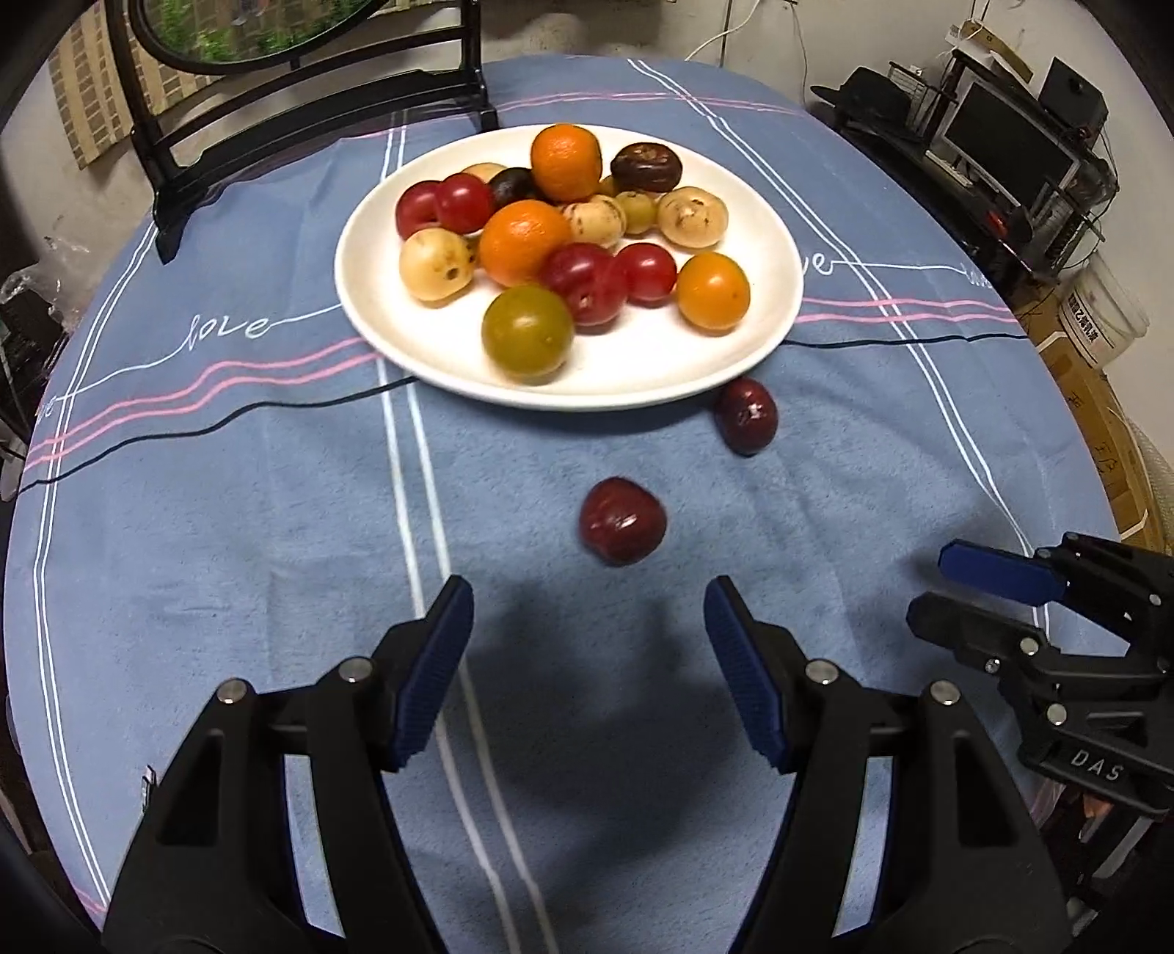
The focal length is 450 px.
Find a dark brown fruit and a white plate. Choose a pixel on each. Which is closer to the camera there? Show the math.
Dark brown fruit: at (621, 518), depth ≈ 15.4 cm
White plate: at (650, 359), depth ≈ 20.4 cm
Comparison: 15.4 < 20.4
Answer: dark brown fruit
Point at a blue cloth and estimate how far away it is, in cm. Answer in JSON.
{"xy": [605, 806], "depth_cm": 12.5}
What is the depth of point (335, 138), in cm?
31.9
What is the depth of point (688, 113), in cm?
34.2
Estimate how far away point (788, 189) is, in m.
0.29
